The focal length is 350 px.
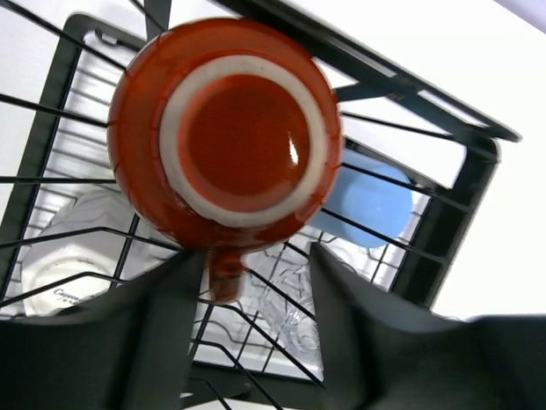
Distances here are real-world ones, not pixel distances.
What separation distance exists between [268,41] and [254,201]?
0.05 meters

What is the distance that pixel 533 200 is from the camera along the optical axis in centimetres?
50.7

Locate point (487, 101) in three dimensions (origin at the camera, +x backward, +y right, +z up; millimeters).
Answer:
(-440, 275, 133)

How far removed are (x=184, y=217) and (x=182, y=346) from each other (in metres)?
0.04

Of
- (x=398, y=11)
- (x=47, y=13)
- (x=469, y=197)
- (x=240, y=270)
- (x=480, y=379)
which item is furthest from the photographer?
(x=398, y=11)

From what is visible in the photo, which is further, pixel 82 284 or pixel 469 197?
pixel 82 284

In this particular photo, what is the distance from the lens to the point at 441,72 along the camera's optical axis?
410mm

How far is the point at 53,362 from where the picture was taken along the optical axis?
0.05 meters

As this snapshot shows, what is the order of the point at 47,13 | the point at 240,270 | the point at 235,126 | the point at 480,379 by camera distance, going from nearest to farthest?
the point at 480,379, the point at 235,126, the point at 240,270, the point at 47,13

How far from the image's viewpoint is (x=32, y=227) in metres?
0.30

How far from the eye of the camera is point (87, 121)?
284 mm

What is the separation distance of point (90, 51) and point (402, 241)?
38.9 centimetres

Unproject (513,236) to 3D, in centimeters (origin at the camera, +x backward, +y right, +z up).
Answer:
(-51.2, 35.9, -4.7)

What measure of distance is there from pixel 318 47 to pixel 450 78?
0.37m

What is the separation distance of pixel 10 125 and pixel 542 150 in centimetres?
64.4

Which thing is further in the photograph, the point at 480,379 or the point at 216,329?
the point at 216,329

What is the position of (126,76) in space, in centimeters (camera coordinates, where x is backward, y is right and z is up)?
(-10.3, -4.4, 3.9)

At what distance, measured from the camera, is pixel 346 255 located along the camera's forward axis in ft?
1.35

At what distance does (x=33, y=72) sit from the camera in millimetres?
289

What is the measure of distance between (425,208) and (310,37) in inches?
14.29

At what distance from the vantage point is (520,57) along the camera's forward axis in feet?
1.44

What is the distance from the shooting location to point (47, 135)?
0.917 feet

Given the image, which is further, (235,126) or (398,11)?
(398,11)
